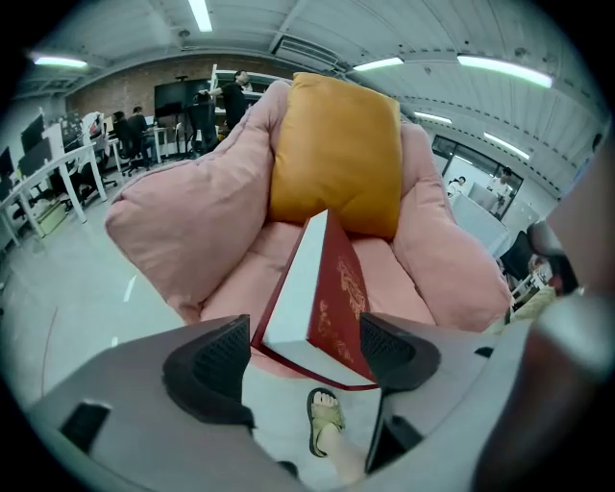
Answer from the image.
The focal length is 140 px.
[INFO] sensor-to-pixel x=192, y=251 distance (cm): 13.3
[INFO] pixel x=289, y=194 range from camera (cm): 31.1
[INFO] Euclidean pixel x=181, y=242–pixel x=443, y=269 (cm): 41.7
[INFO] camera distance pixel x=420, y=274 minus pixel x=181, y=242 (cm): 15.1
